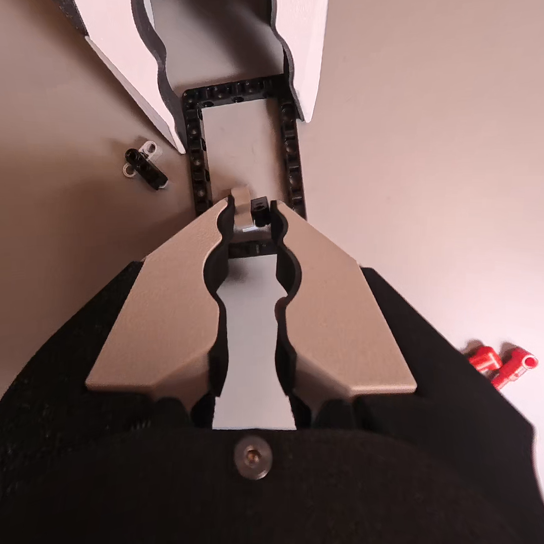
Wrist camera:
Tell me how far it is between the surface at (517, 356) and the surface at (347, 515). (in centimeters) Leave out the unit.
16.0
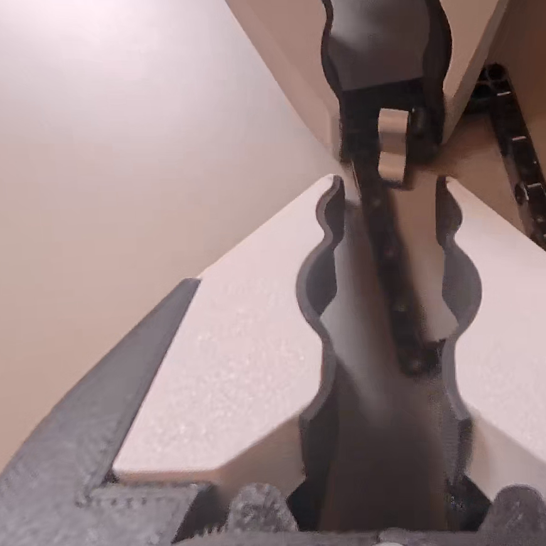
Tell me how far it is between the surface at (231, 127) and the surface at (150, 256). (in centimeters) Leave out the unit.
4.7
